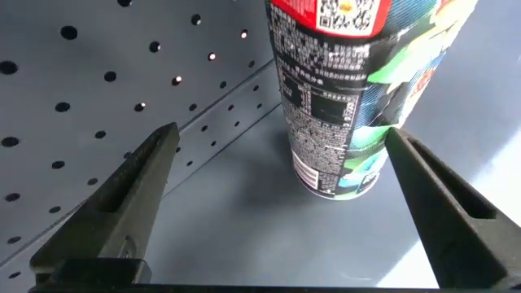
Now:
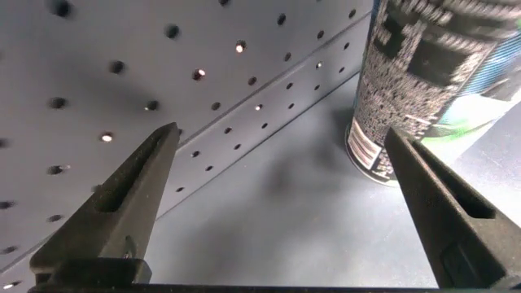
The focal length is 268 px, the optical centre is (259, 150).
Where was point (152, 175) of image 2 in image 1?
on the gripper
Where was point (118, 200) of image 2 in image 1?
on the gripper
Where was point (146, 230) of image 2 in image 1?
on the gripper
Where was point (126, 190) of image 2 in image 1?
on the gripper
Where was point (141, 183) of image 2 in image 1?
on the gripper
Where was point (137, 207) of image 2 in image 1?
on the gripper
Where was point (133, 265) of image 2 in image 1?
on the gripper
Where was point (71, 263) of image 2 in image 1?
on the gripper
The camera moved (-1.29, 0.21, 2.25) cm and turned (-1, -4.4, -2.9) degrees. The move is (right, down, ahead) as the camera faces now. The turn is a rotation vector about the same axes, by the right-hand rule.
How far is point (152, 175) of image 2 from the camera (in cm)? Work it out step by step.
Same point in image 1: it moves with the camera, so can't triangulate
Estimated depth ≈ 9.5 cm
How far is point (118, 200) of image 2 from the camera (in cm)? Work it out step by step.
Same point in image 1: it moves with the camera, so can't triangulate
Estimated depth ≈ 8.4 cm
